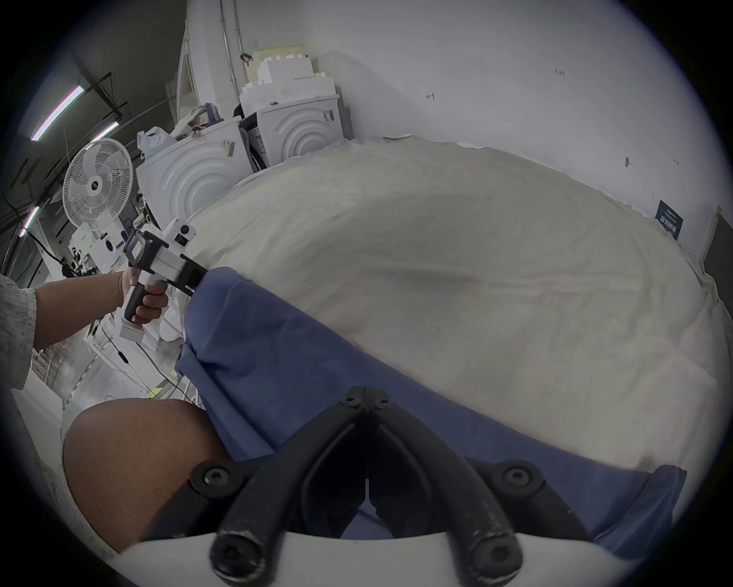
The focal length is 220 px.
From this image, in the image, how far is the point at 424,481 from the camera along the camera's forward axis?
0.045 metres

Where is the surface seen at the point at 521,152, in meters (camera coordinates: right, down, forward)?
(0.682, -0.621, 0.659)

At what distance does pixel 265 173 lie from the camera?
30.79 inches

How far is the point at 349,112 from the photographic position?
1143 mm

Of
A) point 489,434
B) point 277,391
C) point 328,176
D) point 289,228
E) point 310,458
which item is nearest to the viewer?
point 310,458

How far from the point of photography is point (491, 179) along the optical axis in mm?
403

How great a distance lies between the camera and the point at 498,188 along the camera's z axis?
363 mm

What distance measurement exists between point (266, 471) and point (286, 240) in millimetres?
325

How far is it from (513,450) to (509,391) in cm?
5.0

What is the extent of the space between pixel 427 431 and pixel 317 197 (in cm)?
46.1

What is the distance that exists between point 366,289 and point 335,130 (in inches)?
53.73

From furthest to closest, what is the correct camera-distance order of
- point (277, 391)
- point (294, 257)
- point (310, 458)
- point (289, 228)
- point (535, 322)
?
point (289, 228), point (294, 257), point (535, 322), point (277, 391), point (310, 458)

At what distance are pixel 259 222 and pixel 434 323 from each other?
393 mm

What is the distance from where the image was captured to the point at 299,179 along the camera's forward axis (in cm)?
57.1

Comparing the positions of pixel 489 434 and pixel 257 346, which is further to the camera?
pixel 257 346

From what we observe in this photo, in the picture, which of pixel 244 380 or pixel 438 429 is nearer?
pixel 438 429

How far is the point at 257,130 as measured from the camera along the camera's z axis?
0.820 meters

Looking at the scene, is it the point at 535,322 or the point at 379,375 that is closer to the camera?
the point at 379,375

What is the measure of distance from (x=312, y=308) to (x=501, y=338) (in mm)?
181

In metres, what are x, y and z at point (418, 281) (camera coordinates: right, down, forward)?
(0.053, -0.013, 0.220)

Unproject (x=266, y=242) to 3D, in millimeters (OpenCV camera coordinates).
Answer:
(-167, -86, 333)

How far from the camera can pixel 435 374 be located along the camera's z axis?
0.502 ft

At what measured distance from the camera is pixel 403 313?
0.196m
